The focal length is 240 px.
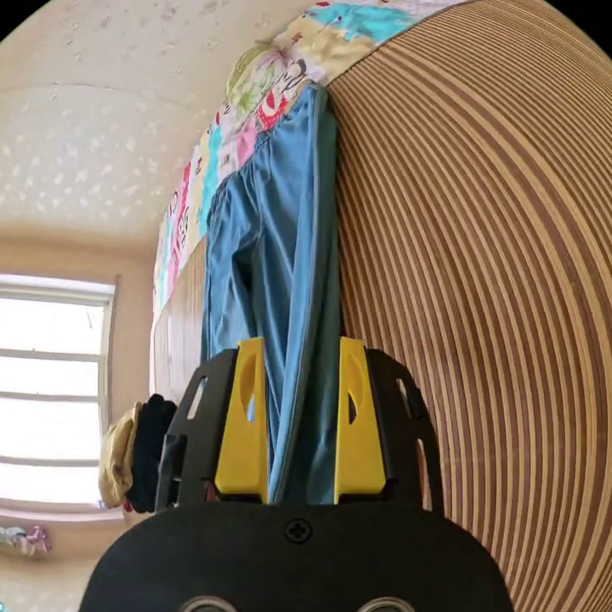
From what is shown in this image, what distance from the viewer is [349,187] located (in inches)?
9.47

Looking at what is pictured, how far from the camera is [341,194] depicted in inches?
9.83

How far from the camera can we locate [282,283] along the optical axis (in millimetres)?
301

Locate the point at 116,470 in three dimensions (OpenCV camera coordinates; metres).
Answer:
(-0.590, 0.471, 0.462)

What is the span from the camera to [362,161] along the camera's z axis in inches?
9.09

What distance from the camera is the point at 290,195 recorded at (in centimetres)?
32.1

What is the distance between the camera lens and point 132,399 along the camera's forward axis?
1.649 metres

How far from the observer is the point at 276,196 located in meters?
0.349

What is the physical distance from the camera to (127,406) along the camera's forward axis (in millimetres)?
1596

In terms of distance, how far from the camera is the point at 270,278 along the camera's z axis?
1.021ft

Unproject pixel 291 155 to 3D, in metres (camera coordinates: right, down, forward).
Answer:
(-0.020, -0.233, 0.336)
